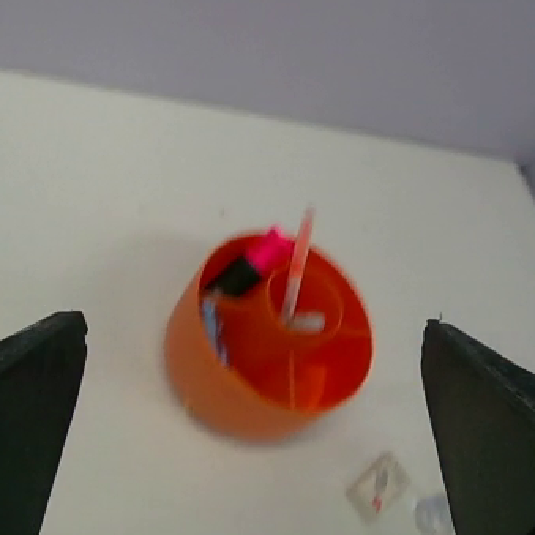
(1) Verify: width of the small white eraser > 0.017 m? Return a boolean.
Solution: True
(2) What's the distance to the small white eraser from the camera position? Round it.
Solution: It's about 0.52 m away.
